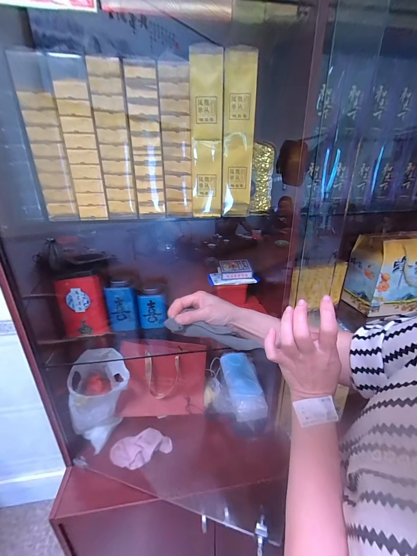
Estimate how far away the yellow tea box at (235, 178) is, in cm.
47.4
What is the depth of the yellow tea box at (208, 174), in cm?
48.2
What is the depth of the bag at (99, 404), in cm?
70.5
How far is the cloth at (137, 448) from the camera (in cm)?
68.6
